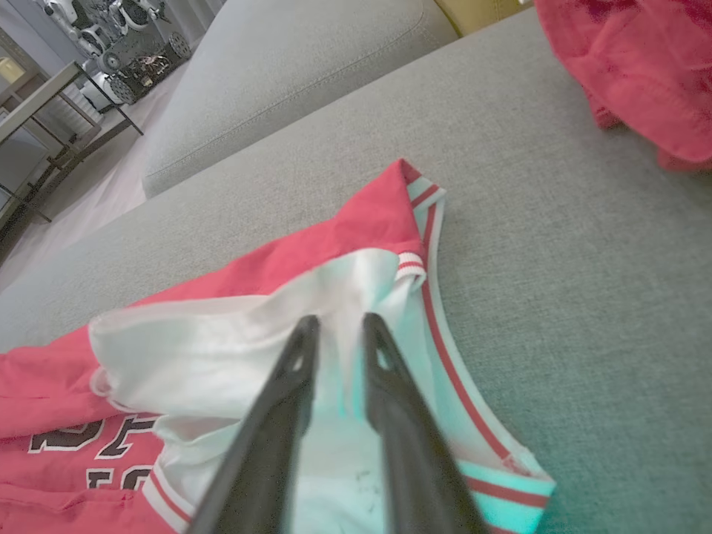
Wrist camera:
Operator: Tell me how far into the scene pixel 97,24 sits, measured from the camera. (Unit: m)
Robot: 2.855 m
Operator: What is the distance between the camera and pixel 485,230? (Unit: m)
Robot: 0.177 m
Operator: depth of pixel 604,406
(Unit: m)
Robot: 0.121 m
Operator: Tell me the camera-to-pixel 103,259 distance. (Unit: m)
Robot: 0.354 m
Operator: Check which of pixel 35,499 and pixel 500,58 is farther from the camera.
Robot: Pixel 500,58
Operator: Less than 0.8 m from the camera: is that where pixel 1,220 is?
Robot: No
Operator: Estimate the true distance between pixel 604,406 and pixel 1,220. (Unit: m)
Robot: 2.826 m
